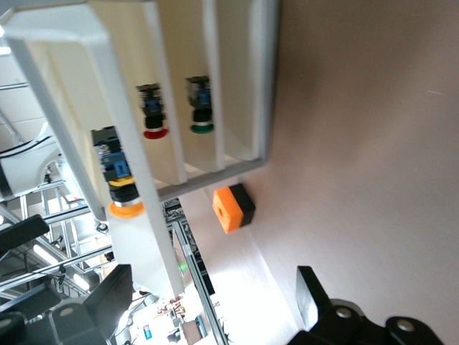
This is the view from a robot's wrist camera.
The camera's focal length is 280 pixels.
State whether the red-capped button at pixel [151, 118] appears left or right of the gripper. Answer in a sentence. For the red-capped button at pixel [151, 118], it's left.
Determine whether the green-capped button at pixel [199, 109] is within 50cm of the end-effector fingertips. Return a boolean. True
Estimate how much forward motion is left before the fingertips come level with the red-capped button at pixel [151, 118]. Tell me briefly. Estimated 26.9cm.
